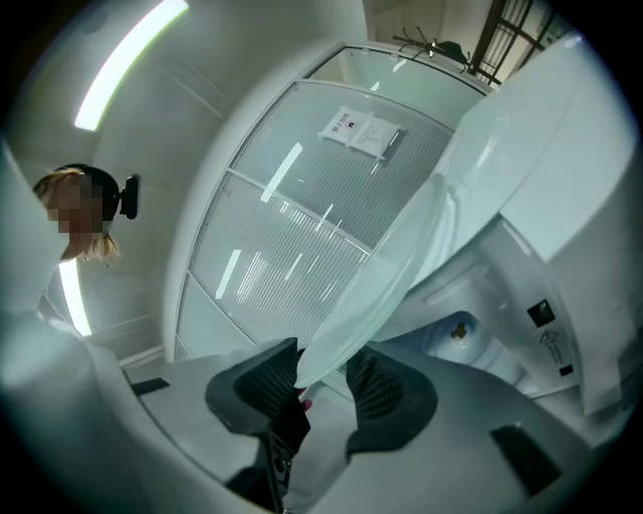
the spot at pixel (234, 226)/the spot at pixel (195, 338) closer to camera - the spot at pixel (234, 226)
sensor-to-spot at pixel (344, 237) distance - 86.5 cm
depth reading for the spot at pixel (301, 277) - 94.0 cm
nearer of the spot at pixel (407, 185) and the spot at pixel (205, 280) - the spot at pixel (407, 185)
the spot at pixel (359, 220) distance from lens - 84.6 cm
